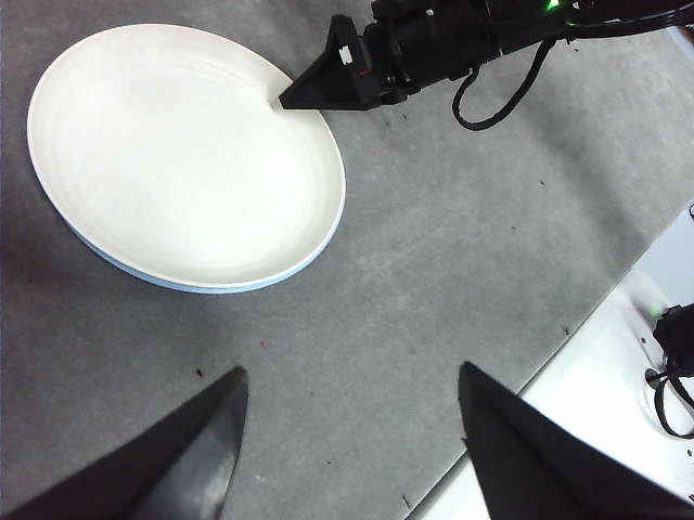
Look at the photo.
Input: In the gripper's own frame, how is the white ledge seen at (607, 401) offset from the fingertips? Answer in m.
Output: right: 0.224 m / down: 0.201 m / forward: 0.264 m
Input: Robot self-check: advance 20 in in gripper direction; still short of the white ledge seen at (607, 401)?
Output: no
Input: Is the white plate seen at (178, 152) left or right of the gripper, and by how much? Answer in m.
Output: left: 0.125 m
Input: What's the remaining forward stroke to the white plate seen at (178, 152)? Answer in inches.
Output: 9.7 in
